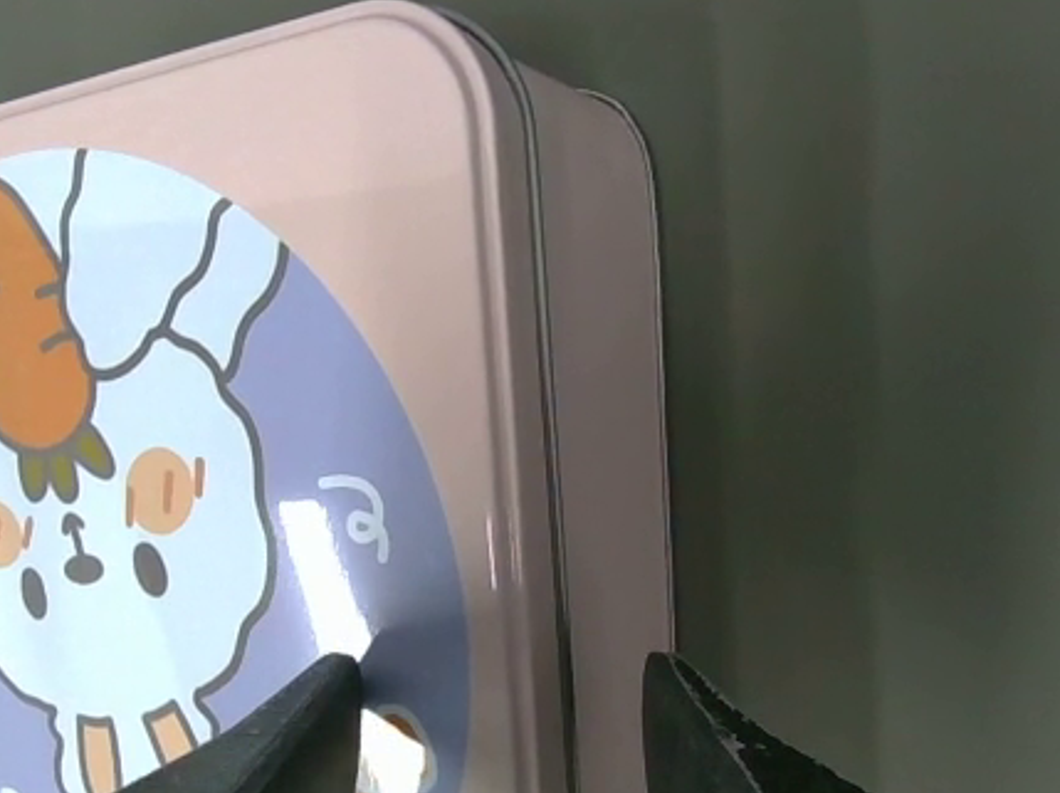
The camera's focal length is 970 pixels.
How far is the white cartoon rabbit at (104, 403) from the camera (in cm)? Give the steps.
Real size ≈ 9.7 cm
Opposite edges: (4, 161), (219, 680)
Size in pixels = √((219 - 4)² + (680 - 161)²) = 562 px
Depth = focal length × real size / size in pixels = 970 × 9.7 / 562 = 16.7 cm
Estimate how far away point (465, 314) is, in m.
0.132
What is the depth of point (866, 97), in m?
0.152
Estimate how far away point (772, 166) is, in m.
0.161
